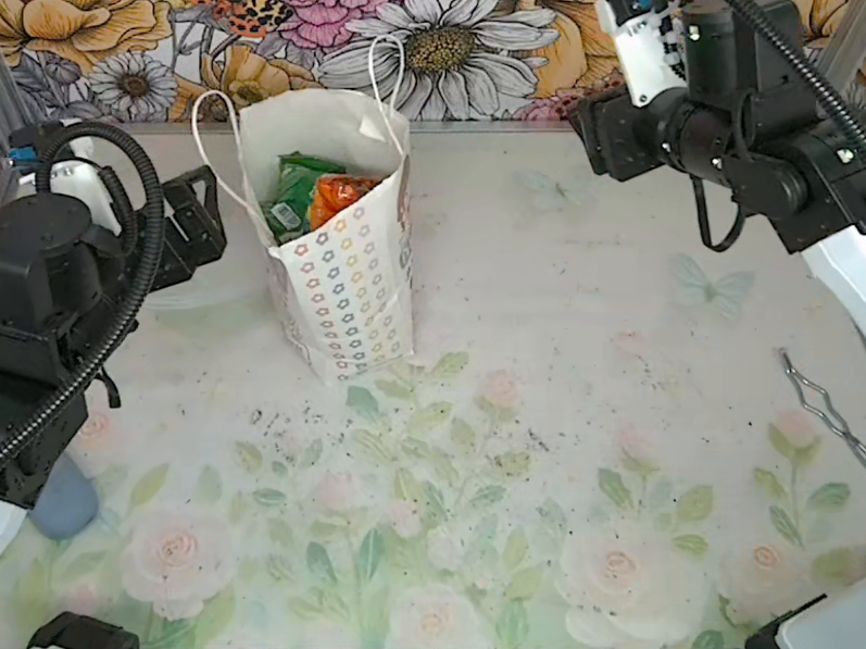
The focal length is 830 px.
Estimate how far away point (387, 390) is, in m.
0.966
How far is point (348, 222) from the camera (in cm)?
79.9
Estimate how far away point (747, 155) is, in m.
0.498
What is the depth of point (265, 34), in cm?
115.0
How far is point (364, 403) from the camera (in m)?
0.953
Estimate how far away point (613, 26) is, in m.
0.622
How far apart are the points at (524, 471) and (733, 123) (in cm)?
51.7
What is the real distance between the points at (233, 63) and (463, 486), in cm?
66.1
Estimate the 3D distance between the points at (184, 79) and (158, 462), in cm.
55.9
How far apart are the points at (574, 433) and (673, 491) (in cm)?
11.8
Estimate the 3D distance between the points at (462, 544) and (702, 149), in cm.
50.7
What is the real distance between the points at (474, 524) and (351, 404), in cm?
19.1
